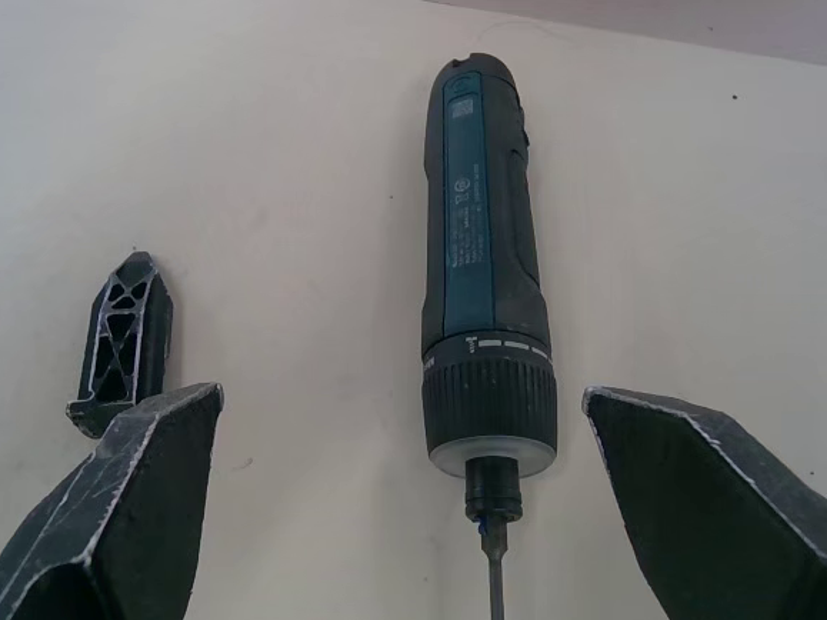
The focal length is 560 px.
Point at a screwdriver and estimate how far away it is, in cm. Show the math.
Position in the image: (489, 392)
Endpoints: (423, 374), (551, 363)
Size in the image = √((551 - 423)² + (374 - 363)²) = 128 px
Real size ≈ 3.5 cm
Distance from the camera = focal length × real size / size in the image = 560 × 3.5 / 128 = 15.3 cm
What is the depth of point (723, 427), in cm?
7.3
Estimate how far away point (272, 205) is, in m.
0.223
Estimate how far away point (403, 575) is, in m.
0.150
